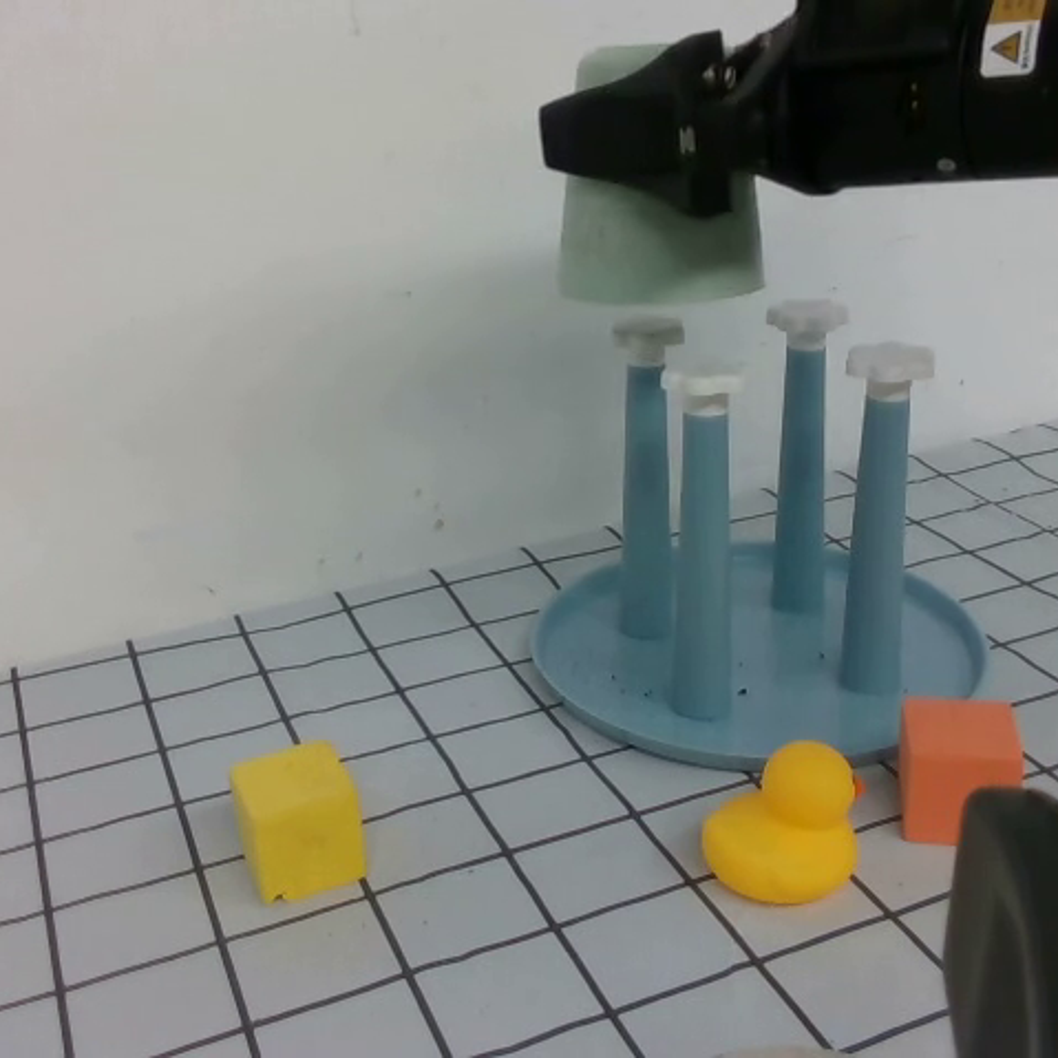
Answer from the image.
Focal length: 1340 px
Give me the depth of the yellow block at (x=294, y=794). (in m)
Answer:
0.425 m.
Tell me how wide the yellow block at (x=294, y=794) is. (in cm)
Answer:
3.7 cm.
